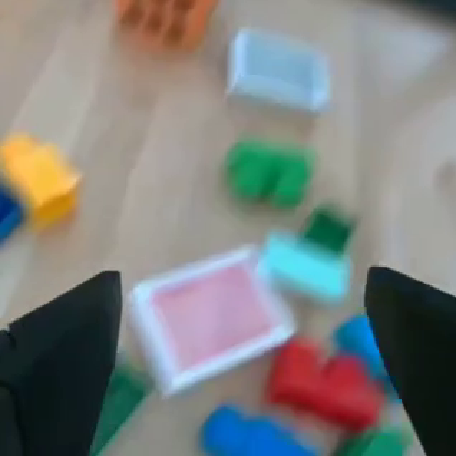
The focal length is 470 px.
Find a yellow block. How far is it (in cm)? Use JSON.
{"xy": [43, 181], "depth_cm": 28.9}
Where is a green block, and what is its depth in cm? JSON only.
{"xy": [327, 231], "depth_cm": 34.3}
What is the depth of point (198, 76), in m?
0.414
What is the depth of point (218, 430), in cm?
25.2
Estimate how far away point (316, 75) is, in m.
0.429
